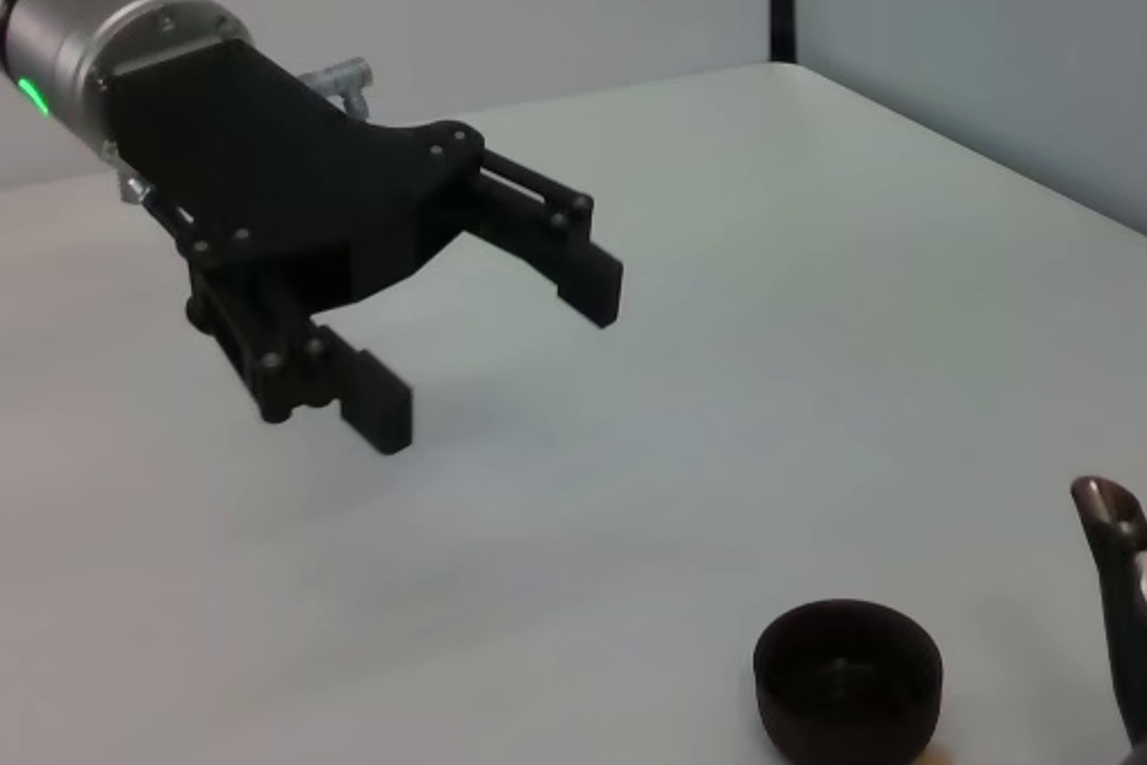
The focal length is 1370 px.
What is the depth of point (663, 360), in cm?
58.3
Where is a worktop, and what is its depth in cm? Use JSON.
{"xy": [661, 445], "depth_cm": 52.4}
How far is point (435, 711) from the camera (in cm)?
39.8
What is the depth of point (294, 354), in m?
0.34
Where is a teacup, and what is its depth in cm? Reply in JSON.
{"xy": [850, 684], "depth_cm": 39.3}
